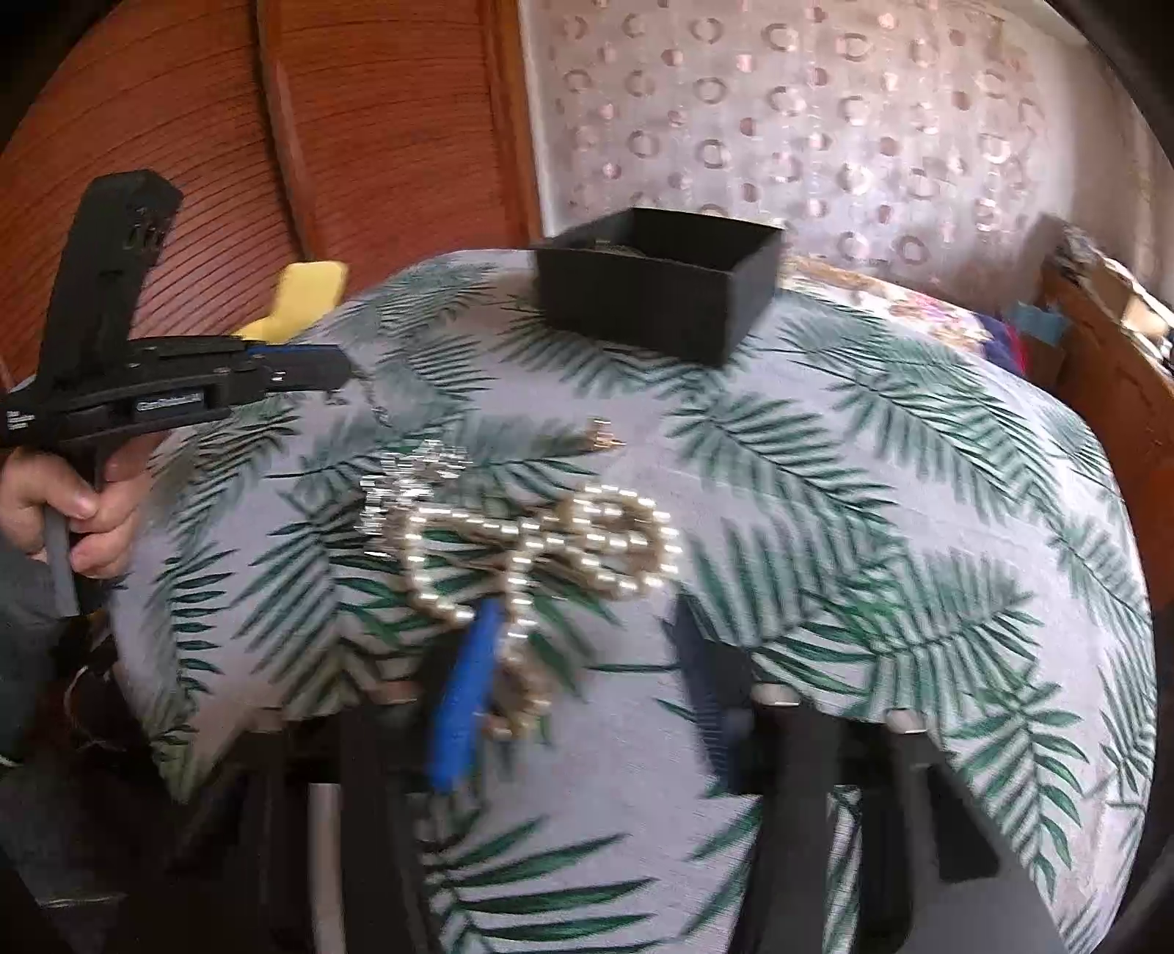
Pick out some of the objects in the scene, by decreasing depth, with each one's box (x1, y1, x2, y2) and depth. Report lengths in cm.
1. yellow chair: [233, 261, 348, 344], 54.1 cm
2. black open box: [533, 208, 783, 367], 20.8 cm
3. small gold earring: [585, 418, 625, 452], 20.0 cm
4. white pearl necklace: [360, 440, 681, 737], 15.5 cm

